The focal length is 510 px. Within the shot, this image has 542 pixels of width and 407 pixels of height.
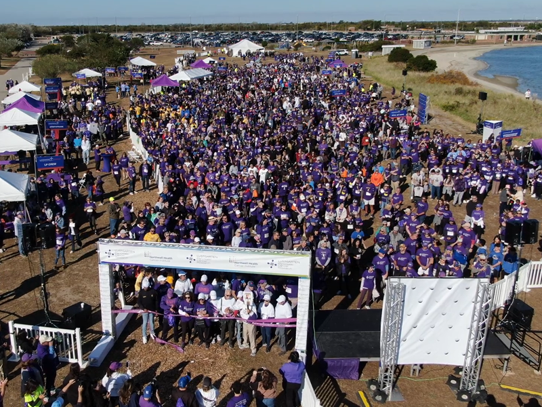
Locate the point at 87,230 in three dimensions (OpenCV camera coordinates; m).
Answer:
(-5.65, 0.85, 15.27)

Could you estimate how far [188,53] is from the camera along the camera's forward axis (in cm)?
6139

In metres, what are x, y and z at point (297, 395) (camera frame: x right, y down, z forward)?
(0.43, 3.15, 8.34)

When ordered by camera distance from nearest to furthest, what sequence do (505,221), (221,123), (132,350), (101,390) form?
(101,390) < (132,350) < (505,221) < (221,123)

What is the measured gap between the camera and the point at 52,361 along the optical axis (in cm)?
821

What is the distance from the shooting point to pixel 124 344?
9877 mm

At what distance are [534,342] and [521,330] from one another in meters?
0.62

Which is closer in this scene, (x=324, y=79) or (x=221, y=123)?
(x=221, y=123)

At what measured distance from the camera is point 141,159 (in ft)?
71.0

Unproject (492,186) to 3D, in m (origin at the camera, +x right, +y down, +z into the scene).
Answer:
(7.87, -0.59, 18.48)

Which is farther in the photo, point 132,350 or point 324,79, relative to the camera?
point 324,79

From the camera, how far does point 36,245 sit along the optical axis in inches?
541

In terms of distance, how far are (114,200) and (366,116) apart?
13.5 meters

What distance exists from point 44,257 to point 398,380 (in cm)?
960

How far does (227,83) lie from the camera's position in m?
35.8

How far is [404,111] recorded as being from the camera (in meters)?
24.6

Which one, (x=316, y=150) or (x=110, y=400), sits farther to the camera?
(x=316, y=150)

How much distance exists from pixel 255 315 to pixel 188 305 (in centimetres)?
128

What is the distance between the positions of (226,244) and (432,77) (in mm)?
43946

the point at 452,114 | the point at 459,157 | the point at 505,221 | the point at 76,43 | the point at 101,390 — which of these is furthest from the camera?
the point at 76,43

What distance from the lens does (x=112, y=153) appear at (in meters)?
19.9

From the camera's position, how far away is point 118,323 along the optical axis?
401 inches

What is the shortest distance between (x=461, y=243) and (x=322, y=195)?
4.17 metres
